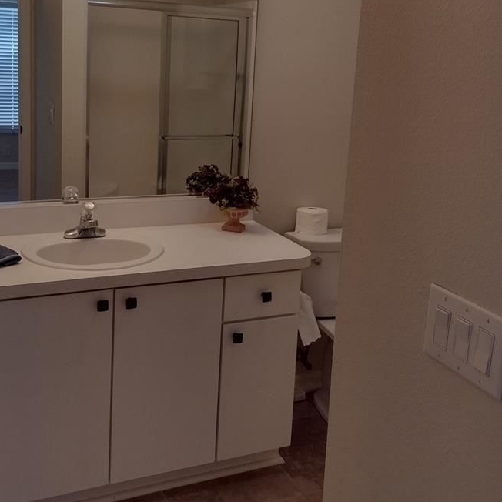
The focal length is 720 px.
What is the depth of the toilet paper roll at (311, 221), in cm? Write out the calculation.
Edges: (295, 221), (328, 221)
Physical size ≈ 13.8 cm
Size in the image = 328 − 295 = 33 px
Distance from the camera = focal length × physical size / size in the image = 720 × 13.8 / 33 = 301.1 cm
